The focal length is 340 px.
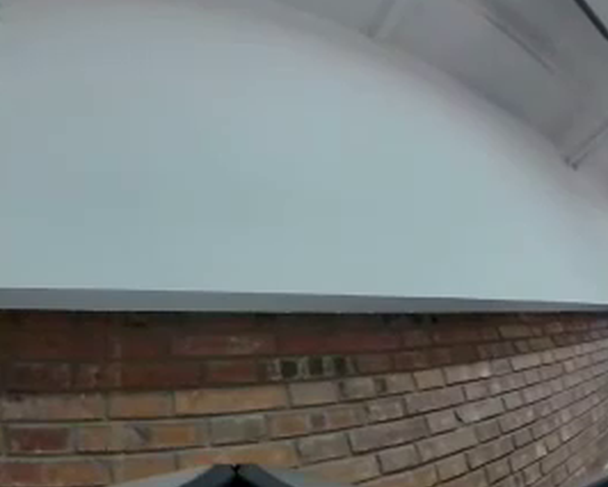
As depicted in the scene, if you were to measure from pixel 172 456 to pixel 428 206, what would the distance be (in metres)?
0.93

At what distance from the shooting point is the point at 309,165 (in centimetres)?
87.2

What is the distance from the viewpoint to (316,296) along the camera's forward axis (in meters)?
0.66

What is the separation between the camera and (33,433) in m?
0.40

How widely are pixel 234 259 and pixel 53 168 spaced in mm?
385

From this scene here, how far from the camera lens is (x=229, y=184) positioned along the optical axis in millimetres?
710

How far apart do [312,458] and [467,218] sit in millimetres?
882

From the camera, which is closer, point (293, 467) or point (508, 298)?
point (293, 467)

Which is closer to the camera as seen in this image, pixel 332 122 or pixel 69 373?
pixel 69 373

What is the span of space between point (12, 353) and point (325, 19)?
207.2 centimetres

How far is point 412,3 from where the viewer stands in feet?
6.05

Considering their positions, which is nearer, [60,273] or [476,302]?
[60,273]

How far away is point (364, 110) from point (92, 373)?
116.3 centimetres

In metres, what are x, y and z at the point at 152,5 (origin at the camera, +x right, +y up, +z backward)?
(-0.522, 0.923, -1.118)

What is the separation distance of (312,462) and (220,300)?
0.37 meters

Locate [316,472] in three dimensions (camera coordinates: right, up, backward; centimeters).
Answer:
(4.1, -44.5, -59.4)

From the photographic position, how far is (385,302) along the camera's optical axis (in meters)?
0.77

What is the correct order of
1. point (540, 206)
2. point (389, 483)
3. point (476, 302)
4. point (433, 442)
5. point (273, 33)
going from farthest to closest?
point (540, 206)
point (273, 33)
point (476, 302)
point (433, 442)
point (389, 483)

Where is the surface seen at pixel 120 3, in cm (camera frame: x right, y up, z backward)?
(-61.8, 91.2, -104.5)

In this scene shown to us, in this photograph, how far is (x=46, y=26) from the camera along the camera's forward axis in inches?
31.29

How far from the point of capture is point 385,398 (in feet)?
2.51

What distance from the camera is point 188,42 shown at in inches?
40.32

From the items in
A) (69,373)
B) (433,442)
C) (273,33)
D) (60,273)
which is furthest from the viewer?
(273,33)
